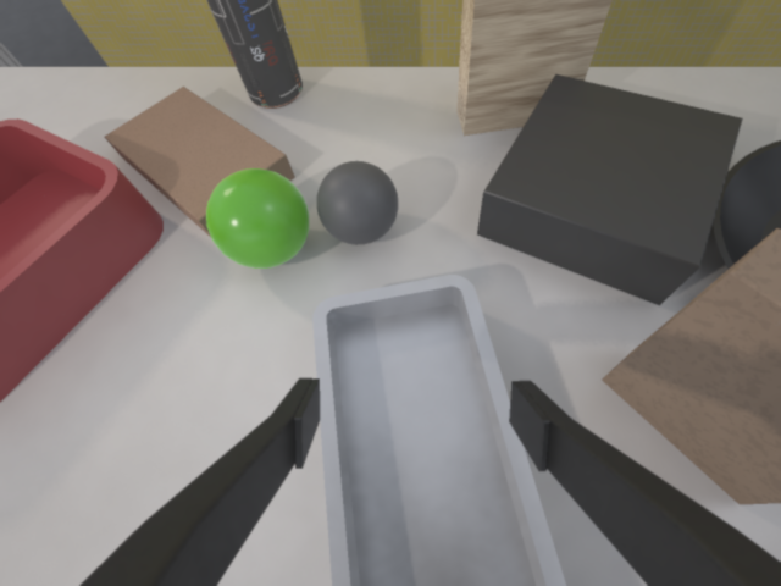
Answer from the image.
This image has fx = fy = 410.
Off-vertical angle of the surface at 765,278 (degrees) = 90°
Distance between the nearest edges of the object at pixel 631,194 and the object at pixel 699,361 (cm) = 3.7 centimetres
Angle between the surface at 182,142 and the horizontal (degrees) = 0°
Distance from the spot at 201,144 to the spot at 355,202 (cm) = 16.7 centimetres
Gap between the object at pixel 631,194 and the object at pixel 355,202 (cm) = 5.5 centimetres
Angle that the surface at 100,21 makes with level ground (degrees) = 90°
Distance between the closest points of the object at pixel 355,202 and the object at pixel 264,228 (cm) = 0.6 centimetres
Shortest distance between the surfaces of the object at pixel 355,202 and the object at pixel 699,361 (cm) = 15.9 centimetres
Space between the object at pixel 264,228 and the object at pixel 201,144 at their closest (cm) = 1.0 centimetres
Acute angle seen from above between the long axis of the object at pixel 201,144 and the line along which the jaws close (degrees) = 42°
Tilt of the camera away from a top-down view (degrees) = 29°
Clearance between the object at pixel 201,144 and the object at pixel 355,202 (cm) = 5.5 centimetres
